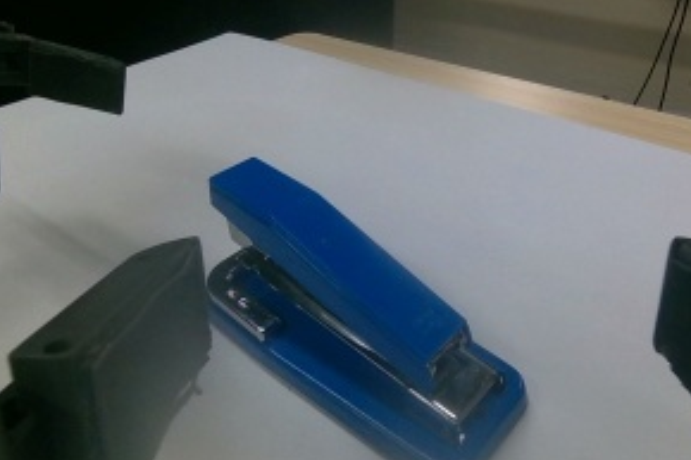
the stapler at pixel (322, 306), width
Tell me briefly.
The real width of the stapler at pixel (322, 306) is roughly 58 millimetres.
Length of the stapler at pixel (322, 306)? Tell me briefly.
Judging from the image, the stapler at pixel (322, 306) is about 128 millimetres long.
